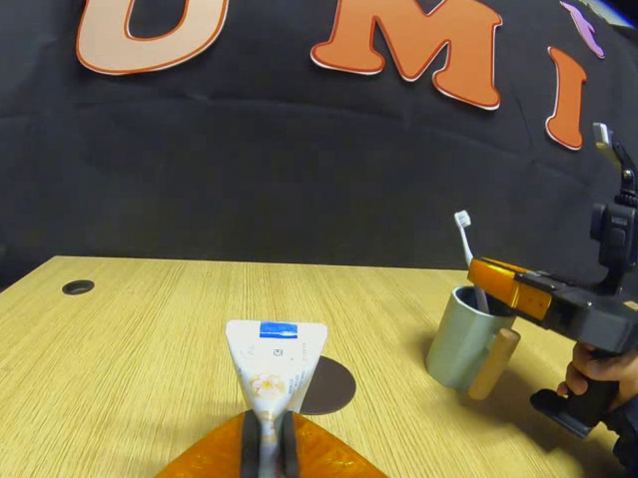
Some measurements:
**How far from point (x=497, y=234) is point (x=289, y=268)? Report lengths in centimeters.**
51.5cm

**For the log: distance between point (x=103, y=454) and point (x=125, y=316)? Report lengths in centimeters.**
25.2cm

**How far does the camera sit from point (x=289, y=268)? Report lengths in centimeters.**
62.0cm

**Tell me how far into the scene point (x=497, y=234) sits, measured from the camera. Report lengths in centimeters.**
70.2cm

**Does point (x=125, y=316) lie beyond 60cm of the camera? (yes/no)**
No

**What's the distance from my viewpoint to point (x=42, y=161)? Report lengths in centimeters.**
42.1cm

**Who's farther from the camera here, point (x=103, y=454) or point (x=248, y=107)?**
Point (x=248, y=107)

